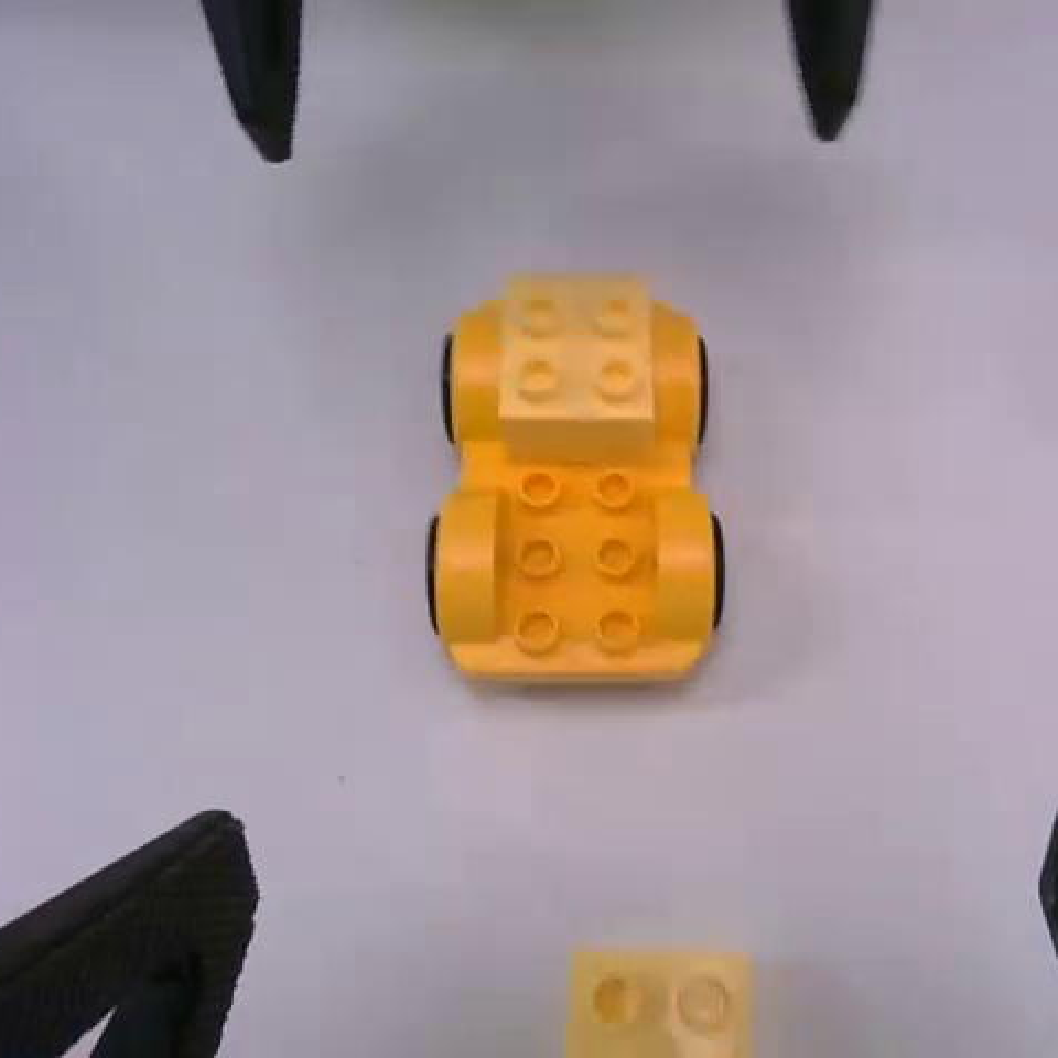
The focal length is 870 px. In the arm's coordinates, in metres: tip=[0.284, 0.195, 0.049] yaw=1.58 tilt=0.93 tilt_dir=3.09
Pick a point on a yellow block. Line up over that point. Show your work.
Yellow block: at (640, 1003)
Spot straight below the gripper: (615, 912)
Error right in the image ≈ 0.004 m
Error up in the image ≈ -0.015 m
Image right, in the arm's axes = (cos(yaw), sin(yaw)) = (cos(1.58), sin(1.58)) = (-0.009, 1.000)
Image up, in the arm's axes = (-sin(yaw), cos(yaw)) = (-1.000, -0.009)
Move = error right × image right + error up × image up = 0.004 × (-0.009, 1.000) + (-0.015) × (-1.000, -0.009) = (0.015, 0.004) m
Target = tip + move = (0.284, 0.195) + (0.015, 0.004) = (0.299, 0.199) m
Length of the move = √(0.015² + 0.004²) = 0.016 m
Lined up before the move (within 0.02 m)? 0.016 < 0.02, so yes
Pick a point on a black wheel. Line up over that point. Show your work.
Black wheel: at (433, 629)
Spot straight below the gripper: (615, 912)
Error right in the image ≈ -0.039 m
Error up in the image ≈ 0.053 m
Image right, in the arm's axes = (cos(yaw), sin(yaw)) = (cos(1.58), sin(1.58)) = (-0.009, 1.000)
Image up, in the arm's axes = (-sin(yaw), cos(yaw)) = (-1.000, -0.009)
Move = error right × image right + error up × image up = -0.039 × (-0.009, 1.000) + 0.053 × (-1.000, -0.009) = (-0.053, -0.039) m
Target = tip + move = (0.284, 0.195) + (-0.053, -0.039) = (0.231, 0.156) m
Length of the move = √((-0.053)² + (-0.039)²) = 0.066 m
Lined up before the move (within 0.02 m)? 0.066 ≥ 0.02, so no
